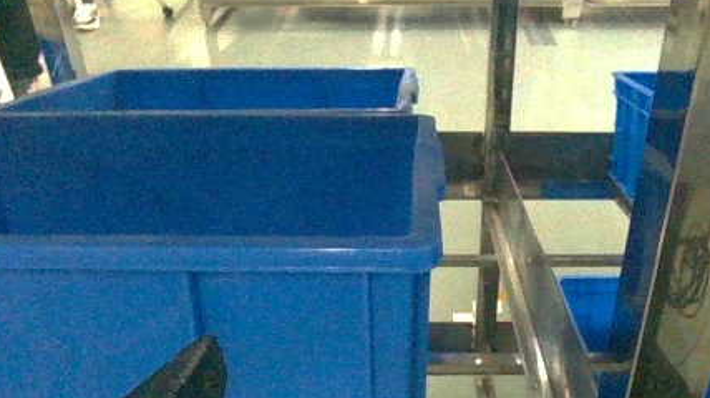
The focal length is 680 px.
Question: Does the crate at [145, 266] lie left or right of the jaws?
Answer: It's left for the crate at [145, 266].

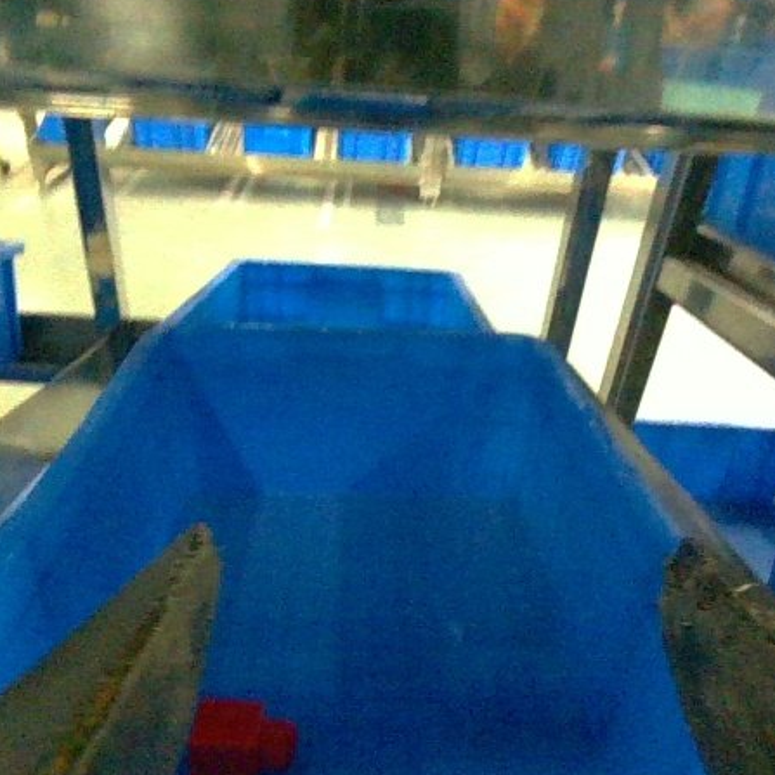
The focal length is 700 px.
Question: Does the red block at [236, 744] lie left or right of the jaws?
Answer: It's left for the red block at [236, 744].

